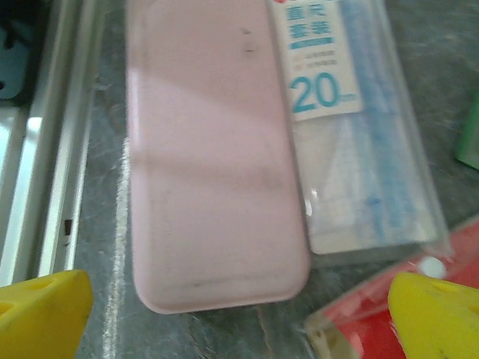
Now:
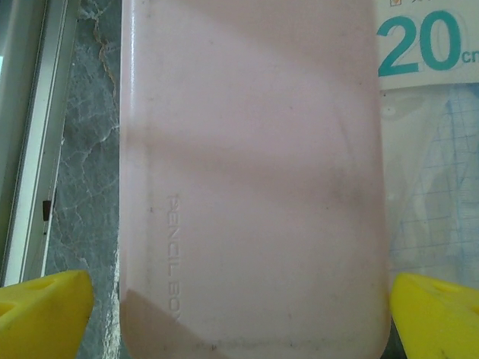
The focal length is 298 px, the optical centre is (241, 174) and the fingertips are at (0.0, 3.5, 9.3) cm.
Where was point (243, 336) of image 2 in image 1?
[215, 276]
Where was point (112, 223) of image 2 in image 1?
[123, 223]
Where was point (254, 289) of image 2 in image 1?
[220, 246]
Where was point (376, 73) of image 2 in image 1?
[287, 111]
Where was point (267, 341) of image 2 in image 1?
[230, 278]
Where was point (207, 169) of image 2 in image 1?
[186, 175]
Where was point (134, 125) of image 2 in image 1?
[139, 152]
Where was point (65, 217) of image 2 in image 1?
[87, 224]
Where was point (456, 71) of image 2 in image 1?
[337, 106]
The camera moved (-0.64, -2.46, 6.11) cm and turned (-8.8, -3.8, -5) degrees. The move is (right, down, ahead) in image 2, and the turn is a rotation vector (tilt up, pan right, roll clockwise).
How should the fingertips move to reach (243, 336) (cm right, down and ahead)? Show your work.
Match in image 1: (215, 276)
Lens distortion: small
Corrected for the turn = (215, 276) rotated by (8.8, 3.8, 5) degrees = (229, 225)
Disparity in y = 225 - 336 = -111 px
Pixels from centre = 225 - 174 = 51 px
Depth = (focal length * move down - pixels from centre * move ahead) / disparity = (298 * (-2.46) - 51 * 6.11) / (-111) = (-733.08 - 311.61) / (-111) = -1044.69 / (-111) = 9.4 cm
Right of the camera = (x - centre x) * depth / focal length = (243 - 241) * 9.4 / 298 = 0.1 cm
Down from the camera = (y - centre y) * depth / focal length = (336 - 174) * 9.4 / 298 = 5.1 cm
From the fingertips = (right, down, depth) - fingertips = (0.1, 5.1, 9.4) - (0.0, 3.5, 9.3) = (0.1, 1.6, 0.1) cm
Between the fingers? maybe
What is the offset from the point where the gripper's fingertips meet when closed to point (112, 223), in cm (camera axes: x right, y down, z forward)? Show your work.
Match in image 1: (123, 223)
Lens distortion: small
Corrected for the turn = (123, 223) rotated by (8.8, 3.8, 5) degrees = (145, 167)
Disparity in y = 167 - 223 = -56 px
Pixels from centre = 167 - 174 = -7 px
Depth = (focal length * move down - pixels from centre * move ahead) / disparity = (298 * (-2.46) - (-7) * 6.11) / (-56) = (-733.08 - (-42.77)) / (-56) = -690.31 / (-56) = 12.3 cm
Right of the camera = (x - centre x) * depth / focal length = (112 - 241) * 12.3 / 298 = -5.3 cm
Down from the camera = (y - centre y) * depth / focal length = (223 - 174) * 12.3 / 298 = 2.0 cm
From the fingertips = (right, down, depth) - fingertips = (-5.3, 2.0, 12.3) - (0.0, 3.5, 9.3) = (-5.3, -1.5, 3.0) cm
Between the fingers? no
